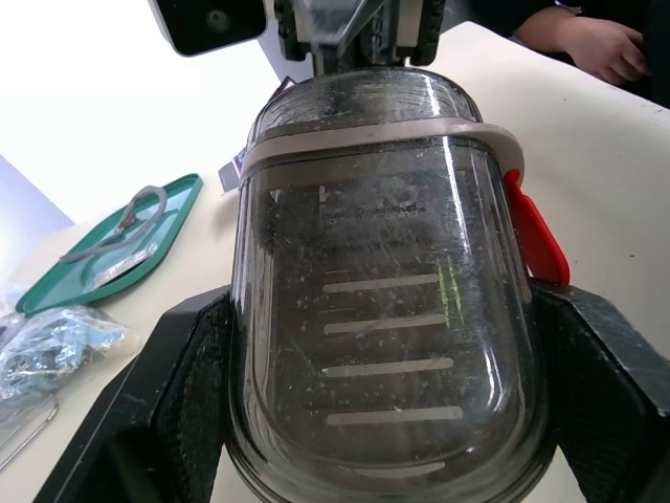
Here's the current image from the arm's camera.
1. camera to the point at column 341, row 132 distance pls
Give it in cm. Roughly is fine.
Estimated at 9 cm.
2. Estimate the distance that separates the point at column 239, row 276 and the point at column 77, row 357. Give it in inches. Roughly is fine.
About 12 in.
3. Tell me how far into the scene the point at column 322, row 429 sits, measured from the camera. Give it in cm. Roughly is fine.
Approximately 7 cm.
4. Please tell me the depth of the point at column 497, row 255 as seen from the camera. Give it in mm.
I'd estimate 80 mm.
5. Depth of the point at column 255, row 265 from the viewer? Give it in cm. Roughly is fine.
The camera is 9 cm from the point at column 255, row 265.
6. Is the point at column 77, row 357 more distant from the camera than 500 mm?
No
